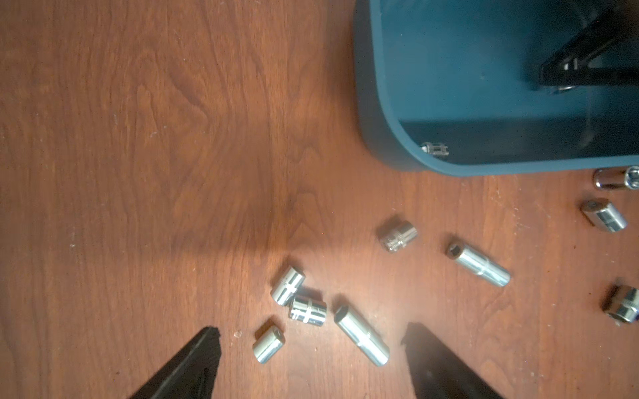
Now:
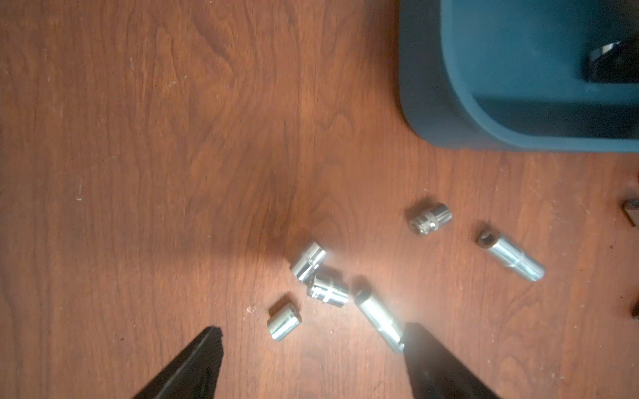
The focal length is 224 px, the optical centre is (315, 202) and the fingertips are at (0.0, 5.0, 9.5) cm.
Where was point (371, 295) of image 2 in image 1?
[349, 312]
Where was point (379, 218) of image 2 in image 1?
[352, 239]
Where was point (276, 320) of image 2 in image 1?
[261, 342]
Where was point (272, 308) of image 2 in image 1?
[257, 332]
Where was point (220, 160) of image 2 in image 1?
[201, 198]
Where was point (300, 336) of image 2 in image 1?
[286, 356]
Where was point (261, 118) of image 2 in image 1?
[236, 157]
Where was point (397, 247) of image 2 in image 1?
[371, 264]
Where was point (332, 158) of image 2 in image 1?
[304, 188]
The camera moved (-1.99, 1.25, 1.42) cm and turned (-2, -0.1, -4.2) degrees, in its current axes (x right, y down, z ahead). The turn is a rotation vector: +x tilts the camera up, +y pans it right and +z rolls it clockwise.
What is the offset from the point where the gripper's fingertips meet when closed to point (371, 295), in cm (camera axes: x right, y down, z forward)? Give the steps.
Same point in image 1: (349, 312)
Lens distortion: small
Corrected for the turn = (349, 312) rotated by (2, 0.1, 4.2) degrees = (341, 305)
Disparity in x = 341 - 371 = -30 px
Pixels from centre = 341 - 315 = 26 px
Depth = (focal length * move right - pixels from centre * move ahead) / disparity = (224 * (-1.99) - 26 * 1.42) / (-30) = (-445.76 - 36.92) / (-30) = -482.68 / (-30) = 16.1 cm
Right of the camera ≈ 4.0 cm
Down from the camera ≈ 6.2 cm
From the fingertips = (right, down, depth) - fingertips = (4.0, 6.2, 16.1) - (0.0, 5.0, 9.5) = (4.0, 1.2, 6.6) cm
Between the fingers? no
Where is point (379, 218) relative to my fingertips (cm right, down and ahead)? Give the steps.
Same point in image 1: (352, 239)
Lens distortion: small
Corrected for the turn = (352, 239) rotated by (2, 0.1, 4.2) degrees = (350, 234)
Disparity in x = 350 - 379 = -29 px
Pixels from centre = 350 - 315 = 35 px
Depth = (focal length * move right - pixels from centre * move ahead) / disparity = (224 * (-1.99) - 35 * 1.42) / (-29) = (-445.76 - 49.7) / (-29) = -495.46 / (-29) = 17.1 cm
Right of the camera = (x - centre x) * depth / focal length = (379 - 315) * 17.1 / 224 = 4.9 cm
Down from the camera = (y - centre y) * depth / focal length = (218 - 202) * 17.1 / 224 = 1.2 cm
From the fingertips = (right, down, depth) - fingertips = (4.9, 1.2, 17.1) - (0.0, 5.0, 9.5) = (4.9, -3.8, 7.6) cm
Between the fingers? no
